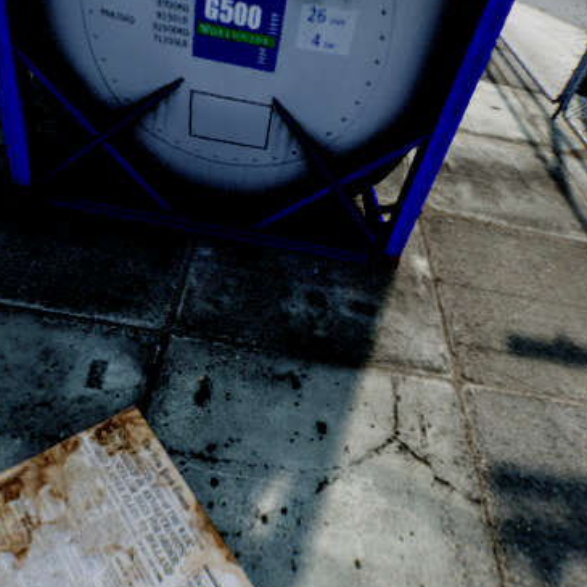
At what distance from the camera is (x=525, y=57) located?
30.3 ft

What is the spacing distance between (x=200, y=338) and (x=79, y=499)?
1112 millimetres

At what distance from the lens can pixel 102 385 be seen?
2862 mm

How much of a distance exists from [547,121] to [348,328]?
547 cm

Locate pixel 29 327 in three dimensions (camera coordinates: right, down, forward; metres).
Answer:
(-1.55, 0.19, 3.03)

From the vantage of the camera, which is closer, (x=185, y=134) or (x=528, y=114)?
(x=185, y=134)

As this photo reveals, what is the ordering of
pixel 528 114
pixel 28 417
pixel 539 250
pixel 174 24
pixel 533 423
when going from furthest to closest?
pixel 528 114
pixel 539 250
pixel 533 423
pixel 174 24
pixel 28 417

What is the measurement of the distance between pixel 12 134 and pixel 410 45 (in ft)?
8.80

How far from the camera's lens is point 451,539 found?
8.75 feet

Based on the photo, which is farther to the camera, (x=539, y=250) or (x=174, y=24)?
(x=539, y=250)

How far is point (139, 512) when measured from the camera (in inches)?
96.4

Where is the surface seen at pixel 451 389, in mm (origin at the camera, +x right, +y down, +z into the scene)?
(1004, 604, 3345)

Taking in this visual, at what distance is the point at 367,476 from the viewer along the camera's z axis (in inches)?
111

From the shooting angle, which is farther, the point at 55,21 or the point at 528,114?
the point at 528,114

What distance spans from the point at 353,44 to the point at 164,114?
1285 mm

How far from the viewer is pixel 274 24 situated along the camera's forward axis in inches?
112

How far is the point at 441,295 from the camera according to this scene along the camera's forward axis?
13.1ft

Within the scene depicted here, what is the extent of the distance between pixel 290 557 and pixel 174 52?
2.79 m

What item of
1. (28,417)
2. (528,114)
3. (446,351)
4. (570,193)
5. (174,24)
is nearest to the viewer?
(28,417)

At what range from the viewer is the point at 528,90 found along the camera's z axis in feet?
25.9

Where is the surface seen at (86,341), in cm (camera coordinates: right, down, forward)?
(-122, 27, 303)

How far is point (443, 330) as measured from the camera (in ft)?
12.2

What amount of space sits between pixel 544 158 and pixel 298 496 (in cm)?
536
